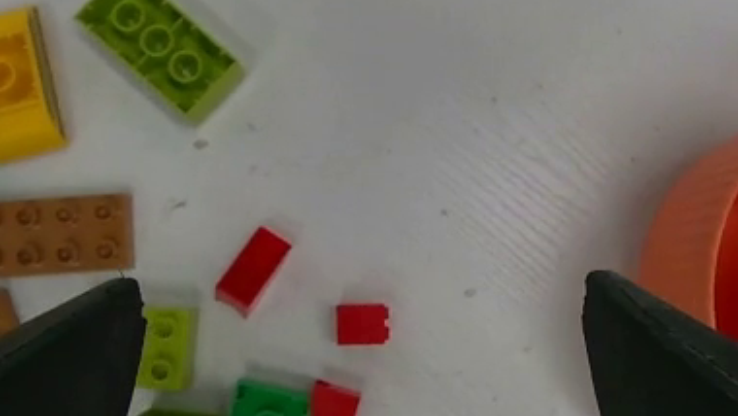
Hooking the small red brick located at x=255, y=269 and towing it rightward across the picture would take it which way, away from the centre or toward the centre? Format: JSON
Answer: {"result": "toward the centre"}
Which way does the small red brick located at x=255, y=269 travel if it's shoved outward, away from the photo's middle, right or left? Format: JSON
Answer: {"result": "left"}
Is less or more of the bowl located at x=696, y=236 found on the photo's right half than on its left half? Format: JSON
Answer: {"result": "more"}
